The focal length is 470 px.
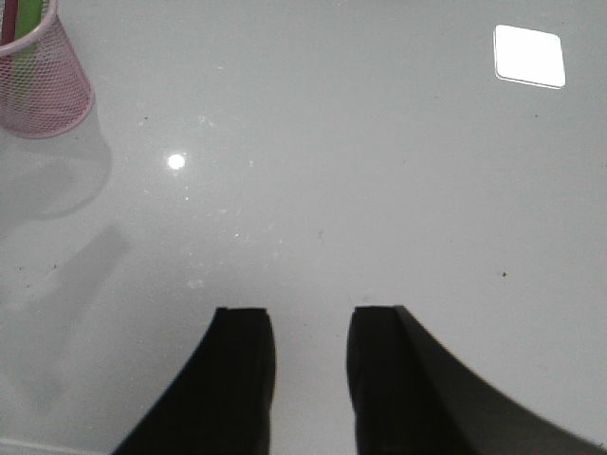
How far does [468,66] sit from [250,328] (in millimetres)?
447

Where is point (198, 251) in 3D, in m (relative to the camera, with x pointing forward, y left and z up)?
(0.361, 0.079, -0.027)

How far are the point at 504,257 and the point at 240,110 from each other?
10.15 inches

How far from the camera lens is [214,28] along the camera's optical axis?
0.461 m

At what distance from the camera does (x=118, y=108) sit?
0.411 metres

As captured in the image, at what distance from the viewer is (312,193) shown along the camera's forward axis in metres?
0.392

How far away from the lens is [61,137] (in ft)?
1.288

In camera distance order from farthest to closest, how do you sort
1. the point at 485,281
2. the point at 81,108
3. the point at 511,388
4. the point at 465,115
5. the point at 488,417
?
the point at 465,115
the point at 81,108
the point at 485,281
the point at 511,388
the point at 488,417

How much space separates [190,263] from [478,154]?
10.64 inches

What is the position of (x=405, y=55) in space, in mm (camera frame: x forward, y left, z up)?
(469, -105, 161)

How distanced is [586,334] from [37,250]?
419mm

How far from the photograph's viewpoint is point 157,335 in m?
0.332

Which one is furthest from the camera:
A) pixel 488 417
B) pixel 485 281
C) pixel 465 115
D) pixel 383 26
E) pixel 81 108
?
pixel 383 26

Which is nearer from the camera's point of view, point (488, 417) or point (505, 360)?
point (488, 417)

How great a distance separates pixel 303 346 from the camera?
13.27 inches

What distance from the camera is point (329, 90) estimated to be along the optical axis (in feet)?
1.447

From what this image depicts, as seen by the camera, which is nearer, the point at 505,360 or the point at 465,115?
the point at 505,360

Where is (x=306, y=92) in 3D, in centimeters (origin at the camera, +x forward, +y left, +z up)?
(43.7, -0.6, 11.6)

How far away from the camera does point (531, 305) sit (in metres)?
0.367

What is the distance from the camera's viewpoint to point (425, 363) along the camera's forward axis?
0.085m

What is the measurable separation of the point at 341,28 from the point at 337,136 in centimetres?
13.3

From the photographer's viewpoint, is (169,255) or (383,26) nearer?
(169,255)

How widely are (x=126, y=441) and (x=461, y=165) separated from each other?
0.395 metres
